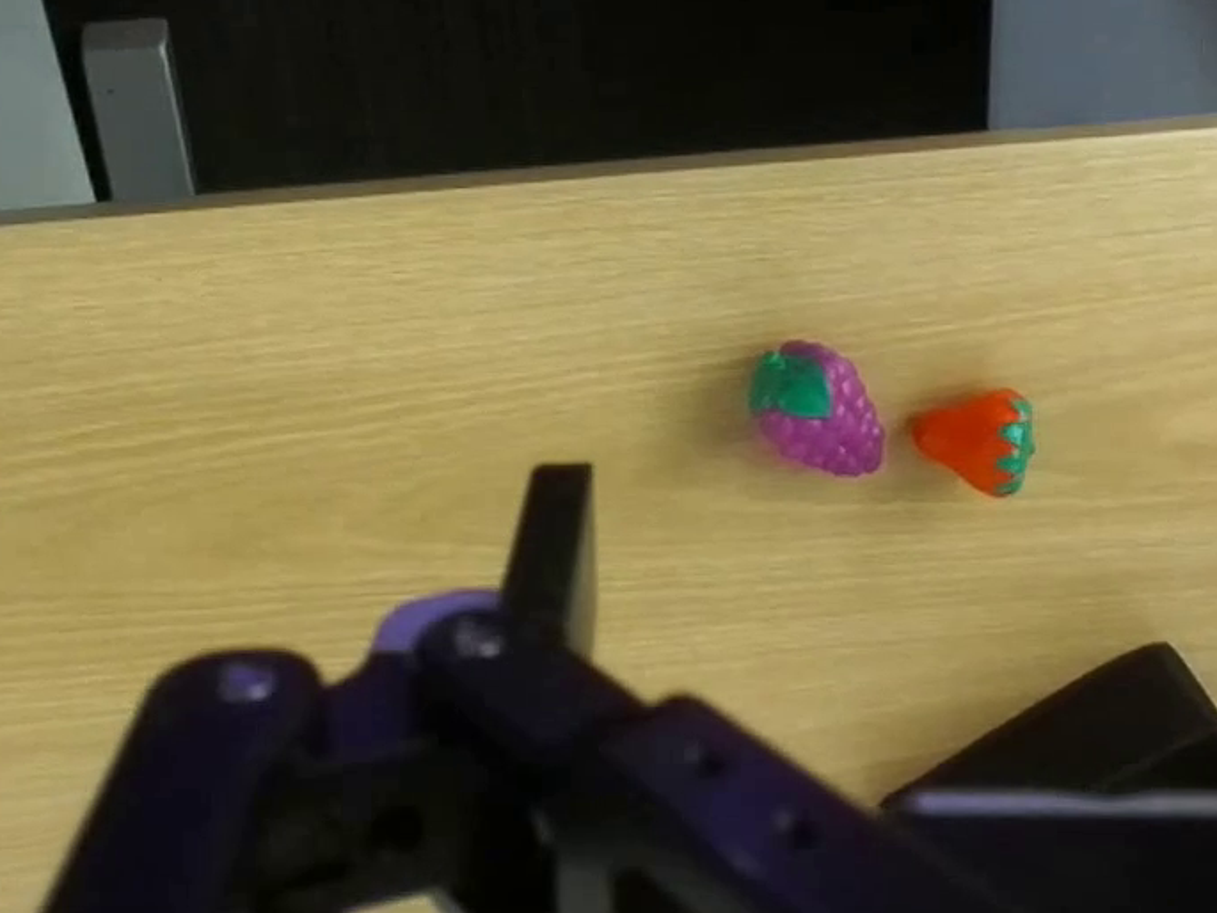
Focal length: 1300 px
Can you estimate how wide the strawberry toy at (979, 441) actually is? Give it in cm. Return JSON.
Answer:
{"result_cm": 5}
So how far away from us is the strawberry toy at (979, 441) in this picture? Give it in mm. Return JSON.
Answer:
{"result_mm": 554}
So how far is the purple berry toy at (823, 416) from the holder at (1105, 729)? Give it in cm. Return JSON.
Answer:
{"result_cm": 23}
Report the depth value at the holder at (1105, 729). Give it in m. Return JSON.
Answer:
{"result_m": 0.62}
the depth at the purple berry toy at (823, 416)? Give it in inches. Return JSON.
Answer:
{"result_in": 21}
